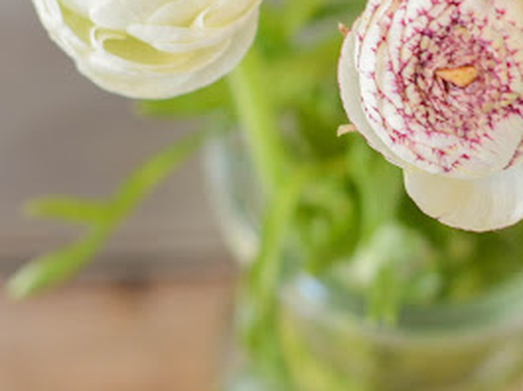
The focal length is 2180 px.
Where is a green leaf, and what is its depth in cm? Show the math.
Location: (93, 220)
Opposite edges: (8, 291), (202, 135)
Apparent span = √((202 − 8)² + (291 − 135)²) = 249 px
Physical span ≈ 5.2 cm
Distance = focal length × physical span ÷ apparent span = 2180 × 5.2 ÷ 249 = 45.5 cm
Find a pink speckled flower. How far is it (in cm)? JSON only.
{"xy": [470, 79], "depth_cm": 32.9}
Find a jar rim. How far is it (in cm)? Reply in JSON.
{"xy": [486, 305], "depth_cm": 46.8}
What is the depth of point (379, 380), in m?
0.509
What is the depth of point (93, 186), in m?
0.628
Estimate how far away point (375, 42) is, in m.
0.329
